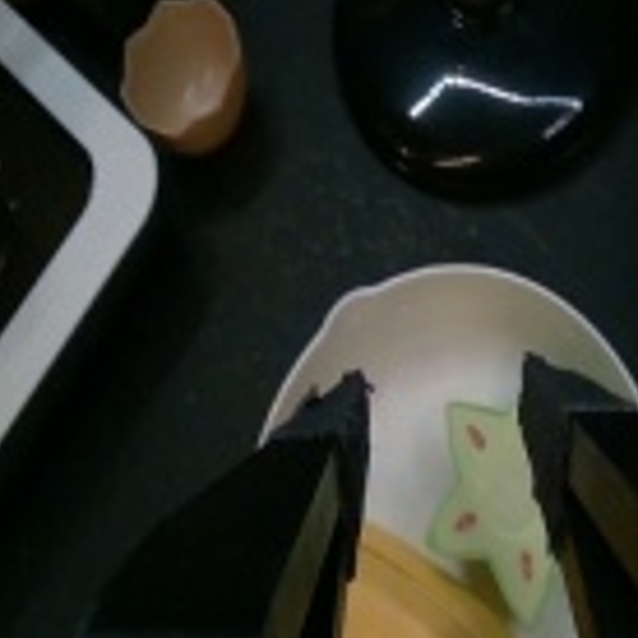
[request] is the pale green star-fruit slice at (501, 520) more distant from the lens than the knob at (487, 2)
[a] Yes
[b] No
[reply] b
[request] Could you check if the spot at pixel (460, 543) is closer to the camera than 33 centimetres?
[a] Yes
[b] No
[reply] a
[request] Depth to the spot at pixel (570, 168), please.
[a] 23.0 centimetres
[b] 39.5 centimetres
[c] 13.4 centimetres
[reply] a
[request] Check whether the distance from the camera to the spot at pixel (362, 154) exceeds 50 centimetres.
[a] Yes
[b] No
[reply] b
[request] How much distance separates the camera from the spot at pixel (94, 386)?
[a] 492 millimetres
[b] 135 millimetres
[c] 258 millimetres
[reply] c
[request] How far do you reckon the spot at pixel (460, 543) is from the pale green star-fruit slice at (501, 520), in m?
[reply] 0.012 metres
